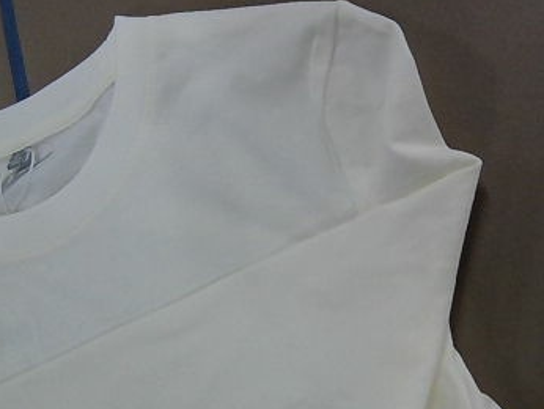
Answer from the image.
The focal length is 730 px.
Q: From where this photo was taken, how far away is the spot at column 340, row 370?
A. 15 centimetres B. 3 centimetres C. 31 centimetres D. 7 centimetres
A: C. 31 centimetres
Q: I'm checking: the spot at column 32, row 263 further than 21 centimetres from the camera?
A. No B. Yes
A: B. Yes
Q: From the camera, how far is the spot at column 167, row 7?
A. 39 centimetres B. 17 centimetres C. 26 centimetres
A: A. 39 centimetres
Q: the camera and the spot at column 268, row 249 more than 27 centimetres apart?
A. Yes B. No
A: A. Yes
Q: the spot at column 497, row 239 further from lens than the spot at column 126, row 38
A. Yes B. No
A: B. No
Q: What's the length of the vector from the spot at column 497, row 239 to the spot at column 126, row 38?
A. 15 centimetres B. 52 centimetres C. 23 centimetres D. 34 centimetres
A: C. 23 centimetres
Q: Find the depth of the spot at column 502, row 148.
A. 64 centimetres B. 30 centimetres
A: B. 30 centimetres
